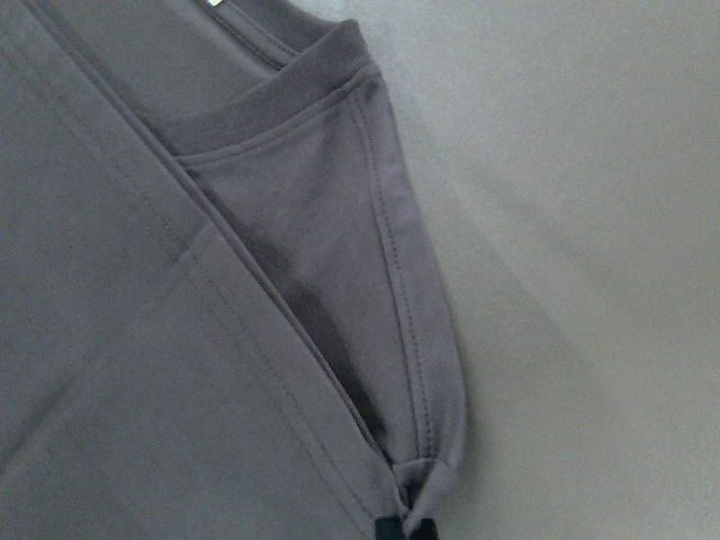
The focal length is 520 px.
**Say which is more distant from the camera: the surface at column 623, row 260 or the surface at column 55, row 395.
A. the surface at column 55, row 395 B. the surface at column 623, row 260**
A

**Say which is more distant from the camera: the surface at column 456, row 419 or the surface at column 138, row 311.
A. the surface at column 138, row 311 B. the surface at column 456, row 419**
A

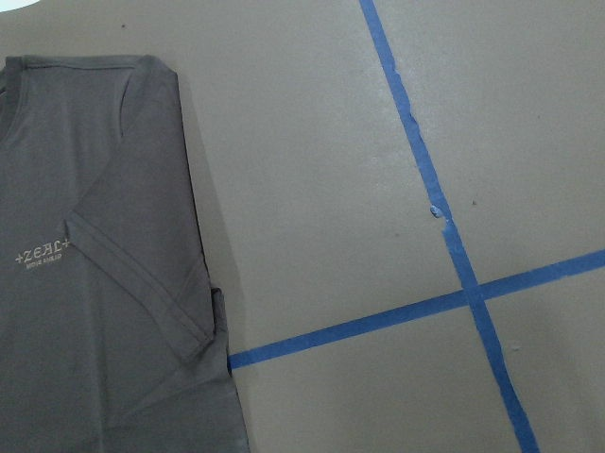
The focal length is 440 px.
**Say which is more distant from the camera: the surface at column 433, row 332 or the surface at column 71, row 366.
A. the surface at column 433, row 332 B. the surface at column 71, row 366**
B

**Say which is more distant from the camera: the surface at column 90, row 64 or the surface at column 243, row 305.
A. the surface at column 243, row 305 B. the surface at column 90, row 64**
B

